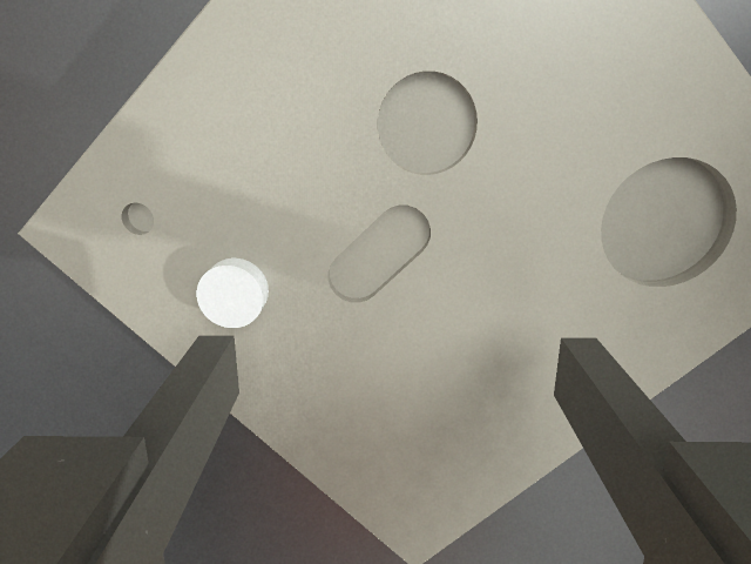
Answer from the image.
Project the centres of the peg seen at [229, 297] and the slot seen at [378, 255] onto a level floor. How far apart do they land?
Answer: 0.042 m
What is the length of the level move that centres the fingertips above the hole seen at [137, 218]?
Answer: 0.077 m
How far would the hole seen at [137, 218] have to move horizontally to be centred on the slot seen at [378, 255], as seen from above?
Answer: 0.067 m
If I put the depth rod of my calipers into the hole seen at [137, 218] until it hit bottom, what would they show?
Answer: 0.004 m
